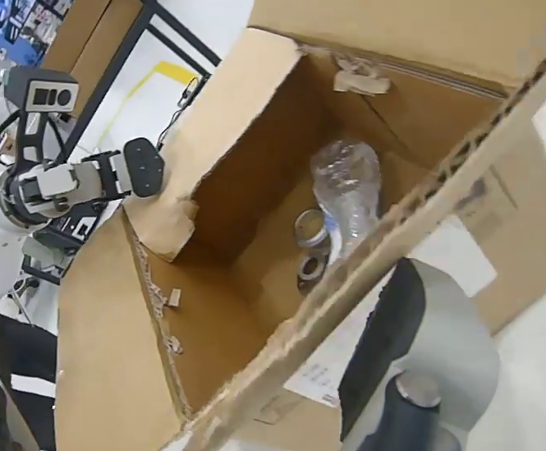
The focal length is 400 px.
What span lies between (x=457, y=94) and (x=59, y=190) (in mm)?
315

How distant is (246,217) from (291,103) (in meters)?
0.149

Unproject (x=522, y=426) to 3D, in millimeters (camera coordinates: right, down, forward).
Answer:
(156, 127, 265)

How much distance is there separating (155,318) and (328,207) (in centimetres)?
19.4

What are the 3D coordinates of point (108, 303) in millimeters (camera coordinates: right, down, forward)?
(-152, 76, 347)

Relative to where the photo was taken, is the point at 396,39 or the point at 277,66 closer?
the point at 396,39

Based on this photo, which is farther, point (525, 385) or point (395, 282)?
point (525, 385)

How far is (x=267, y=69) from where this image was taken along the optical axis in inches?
13.93

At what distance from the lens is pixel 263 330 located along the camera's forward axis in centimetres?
42.7

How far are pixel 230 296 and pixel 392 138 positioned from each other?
0.231m

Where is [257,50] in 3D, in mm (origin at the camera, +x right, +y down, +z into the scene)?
(-16, -160, 380)

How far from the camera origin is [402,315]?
9.7cm

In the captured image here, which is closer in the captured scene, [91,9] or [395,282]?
[395,282]

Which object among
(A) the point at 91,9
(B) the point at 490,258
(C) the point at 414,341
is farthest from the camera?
(A) the point at 91,9

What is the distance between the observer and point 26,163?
0.344 metres

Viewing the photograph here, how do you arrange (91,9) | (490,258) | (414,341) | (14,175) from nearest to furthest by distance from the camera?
(414,341), (490,258), (14,175), (91,9)

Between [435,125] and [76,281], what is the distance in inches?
14.73

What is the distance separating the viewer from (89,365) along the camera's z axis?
31.4 cm

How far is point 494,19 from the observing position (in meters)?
0.200

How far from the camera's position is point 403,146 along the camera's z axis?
0.387 m

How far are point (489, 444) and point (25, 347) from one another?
36.89 inches

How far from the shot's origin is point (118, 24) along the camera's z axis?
844 millimetres

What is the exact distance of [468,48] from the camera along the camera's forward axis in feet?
0.685
